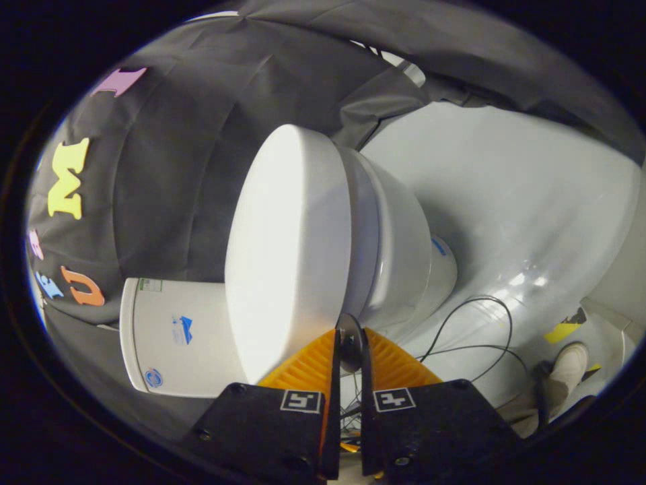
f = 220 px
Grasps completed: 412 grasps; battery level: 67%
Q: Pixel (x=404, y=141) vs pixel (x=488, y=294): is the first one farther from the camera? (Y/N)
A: Y
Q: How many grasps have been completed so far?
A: 412 grasps have been completed so far.
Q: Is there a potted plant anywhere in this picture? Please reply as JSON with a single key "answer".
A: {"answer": "no"}
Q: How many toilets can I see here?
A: Just one
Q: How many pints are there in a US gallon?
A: There are 8 pints in a US gallon.
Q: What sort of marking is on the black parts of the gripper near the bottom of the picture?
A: Each black part has a square black-and-white marker on it.
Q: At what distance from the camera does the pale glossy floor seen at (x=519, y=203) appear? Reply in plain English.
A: I'd estimate 33.0 centimeters.
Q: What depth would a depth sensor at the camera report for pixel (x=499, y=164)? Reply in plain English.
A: 37.4 centimeters or so.
